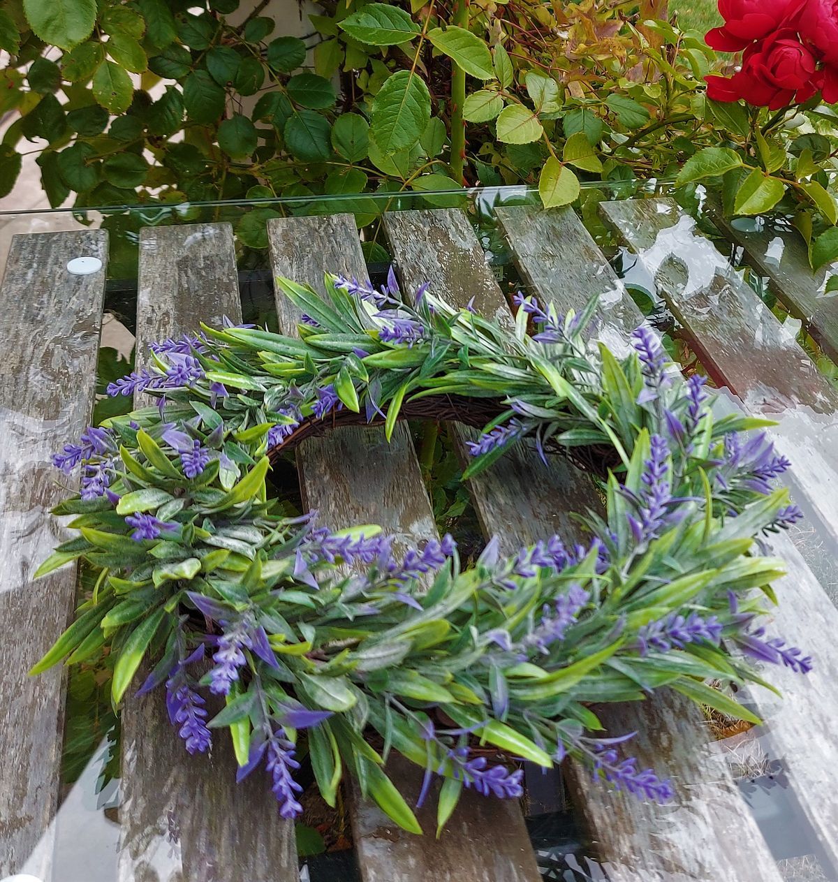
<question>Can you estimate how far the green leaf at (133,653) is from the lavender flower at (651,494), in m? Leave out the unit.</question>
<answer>0.280</answer>
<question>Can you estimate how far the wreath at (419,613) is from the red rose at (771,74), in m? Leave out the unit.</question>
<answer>0.555</answer>
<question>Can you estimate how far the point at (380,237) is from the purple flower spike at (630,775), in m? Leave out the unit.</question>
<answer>0.582</answer>
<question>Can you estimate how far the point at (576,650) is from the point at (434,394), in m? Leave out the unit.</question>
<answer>0.242</answer>
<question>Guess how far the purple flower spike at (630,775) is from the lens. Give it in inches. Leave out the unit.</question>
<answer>24.1</answer>
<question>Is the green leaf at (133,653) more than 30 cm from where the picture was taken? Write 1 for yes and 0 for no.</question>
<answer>1</answer>
